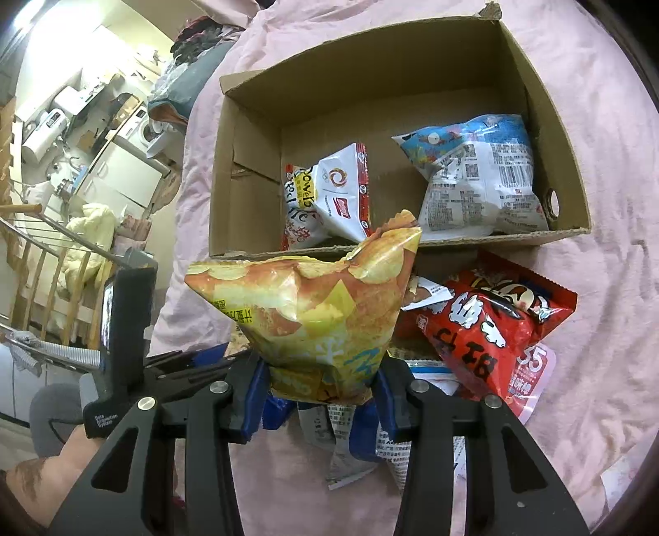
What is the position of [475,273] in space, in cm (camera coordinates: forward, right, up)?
(16.4, 11.7, 0.1)

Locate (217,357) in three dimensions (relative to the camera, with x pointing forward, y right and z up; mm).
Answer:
(227, -101, -82)

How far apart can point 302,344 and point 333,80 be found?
0.803 feet

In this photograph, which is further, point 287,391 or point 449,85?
point 449,85

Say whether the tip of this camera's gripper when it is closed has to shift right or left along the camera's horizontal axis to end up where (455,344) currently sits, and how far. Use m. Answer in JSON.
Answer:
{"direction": "right", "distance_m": 0.070}

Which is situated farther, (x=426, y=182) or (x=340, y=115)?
(x=340, y=115)

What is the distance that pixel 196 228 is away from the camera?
1.281 ft

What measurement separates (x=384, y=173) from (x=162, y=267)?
1.67 m

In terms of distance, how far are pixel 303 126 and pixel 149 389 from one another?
30.6 centimetres

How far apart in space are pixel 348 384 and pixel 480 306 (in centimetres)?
8.2

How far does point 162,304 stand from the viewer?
1299 millimetres

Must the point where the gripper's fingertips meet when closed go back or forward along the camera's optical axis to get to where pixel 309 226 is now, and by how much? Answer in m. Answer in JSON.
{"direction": "forward", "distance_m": 0.092}

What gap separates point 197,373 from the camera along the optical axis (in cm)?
15.5

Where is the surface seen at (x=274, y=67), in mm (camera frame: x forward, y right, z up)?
(174, -41, 191)

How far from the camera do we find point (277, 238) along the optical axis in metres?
0.28

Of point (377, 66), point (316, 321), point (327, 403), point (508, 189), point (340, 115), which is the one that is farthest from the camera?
point (340, 115)

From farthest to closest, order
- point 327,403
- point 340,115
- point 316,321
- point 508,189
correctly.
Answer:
1. point 340,115
2. point 508,189
3. point 327,403
4. point 316,321

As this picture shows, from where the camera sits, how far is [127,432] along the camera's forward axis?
4.7cm

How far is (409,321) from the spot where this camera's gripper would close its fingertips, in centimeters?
6.2

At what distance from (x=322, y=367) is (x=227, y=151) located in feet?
0.71

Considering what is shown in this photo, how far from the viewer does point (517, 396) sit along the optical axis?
117mm

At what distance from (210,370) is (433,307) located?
0.511 ft

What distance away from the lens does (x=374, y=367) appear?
8.8 centimetres

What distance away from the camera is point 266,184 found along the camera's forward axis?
10.49 inches

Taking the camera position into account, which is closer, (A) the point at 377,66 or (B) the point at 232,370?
(B) the point at 232,370

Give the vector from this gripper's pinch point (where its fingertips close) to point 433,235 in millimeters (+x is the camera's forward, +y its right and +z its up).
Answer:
(52, 88, 67)

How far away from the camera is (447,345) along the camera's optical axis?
4.74 inches
